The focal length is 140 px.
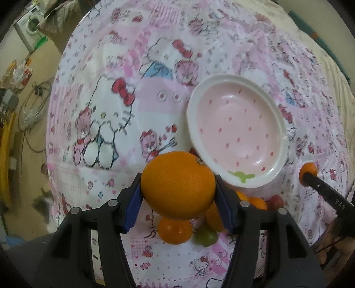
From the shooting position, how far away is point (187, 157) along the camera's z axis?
103 mm

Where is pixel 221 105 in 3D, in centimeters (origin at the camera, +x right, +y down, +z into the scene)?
(7.5, -6.5, 22.6)

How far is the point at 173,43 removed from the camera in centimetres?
23.3

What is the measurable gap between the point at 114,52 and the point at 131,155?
0.19 metres

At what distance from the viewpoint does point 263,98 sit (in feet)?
0.74

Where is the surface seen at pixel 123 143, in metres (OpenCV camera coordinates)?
(-0.069, 0.001, 0.164)

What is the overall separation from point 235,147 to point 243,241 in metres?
0.18

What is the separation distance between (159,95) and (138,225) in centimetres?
18.7

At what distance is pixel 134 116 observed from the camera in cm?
18.1

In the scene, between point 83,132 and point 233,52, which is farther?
point 233,52

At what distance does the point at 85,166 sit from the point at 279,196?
0.31m

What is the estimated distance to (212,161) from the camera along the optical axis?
175mm

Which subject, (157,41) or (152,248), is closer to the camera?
(152,248)

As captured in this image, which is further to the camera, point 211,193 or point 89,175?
point 89,175

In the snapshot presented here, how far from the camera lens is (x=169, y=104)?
7.81 inches

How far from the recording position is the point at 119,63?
0.18m

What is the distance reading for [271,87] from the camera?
0.25m

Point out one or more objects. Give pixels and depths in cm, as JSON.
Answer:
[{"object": "large round orange", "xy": [177, 185], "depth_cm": 8.7}, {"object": "red round fruit", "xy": [275, 201], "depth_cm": 17.5}, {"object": "small orange mandarin", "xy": [175, 230], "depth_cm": 13.5}, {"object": "green round fruit", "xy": [204, 238], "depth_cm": 14.9}]
